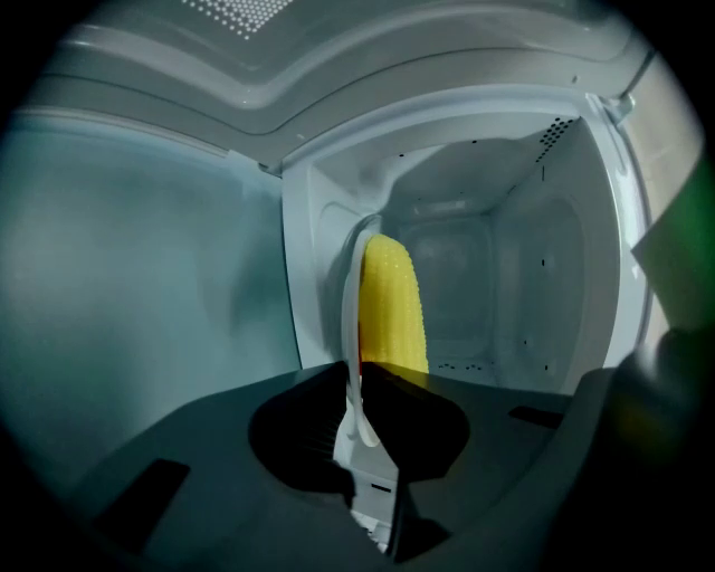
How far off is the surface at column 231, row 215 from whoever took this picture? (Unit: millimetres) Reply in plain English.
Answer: Along the camera's viewing axis, the surface at column 231, row 215 is 91 millimetres out.
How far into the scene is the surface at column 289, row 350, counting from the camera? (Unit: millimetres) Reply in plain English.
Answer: Along the camera's viewing axis, the surface at column 289, row 350 is 130 millimetres out.
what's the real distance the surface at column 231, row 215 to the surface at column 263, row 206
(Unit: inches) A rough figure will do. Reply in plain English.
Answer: Taking depth into account, the surface at column 231, row 215 and the surface at column 263, row 206 are 1 inch apart.
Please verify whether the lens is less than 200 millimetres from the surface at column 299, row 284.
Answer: yes
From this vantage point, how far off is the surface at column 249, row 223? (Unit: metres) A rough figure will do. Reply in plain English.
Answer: In this image, the depth of the surface at column 249, row 223 is roughly 0.10 metres.
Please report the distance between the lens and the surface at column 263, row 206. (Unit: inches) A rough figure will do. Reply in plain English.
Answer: Relative to the camera, the surface at column 263, row 206 sits at a depth of 4 inches.
